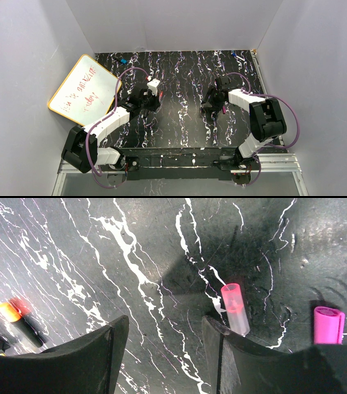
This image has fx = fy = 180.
Determine whether the magenta pen cap @ (328, 325) is within 0.07 m of the end-effector fingertips. True or false?
false
